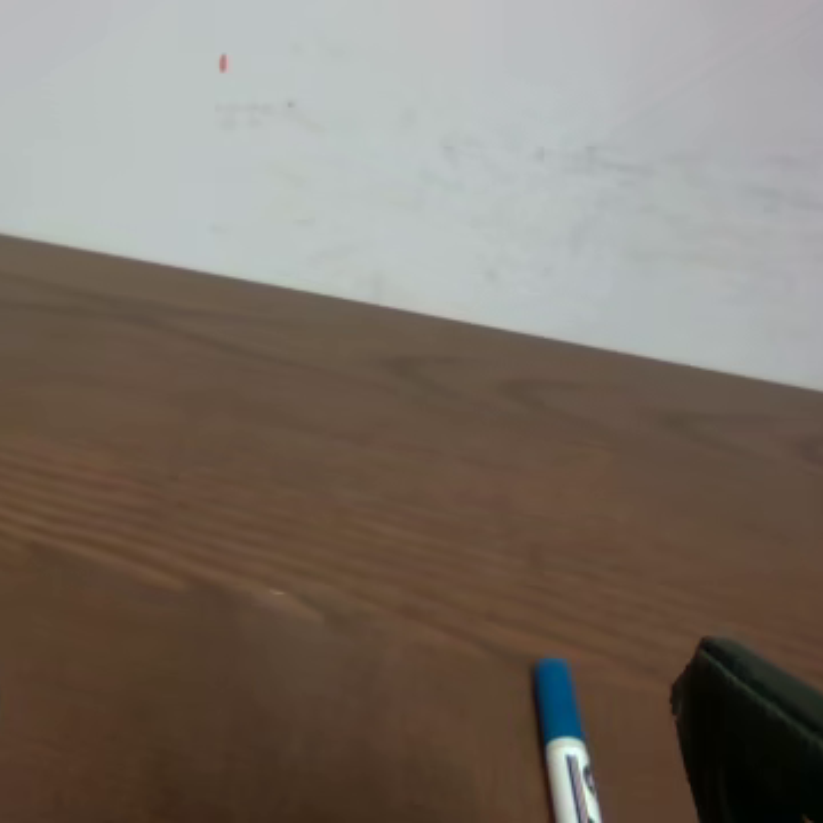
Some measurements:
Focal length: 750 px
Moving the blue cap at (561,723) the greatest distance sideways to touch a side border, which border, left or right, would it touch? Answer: left
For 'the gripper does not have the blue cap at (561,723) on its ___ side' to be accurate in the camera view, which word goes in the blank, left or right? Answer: left
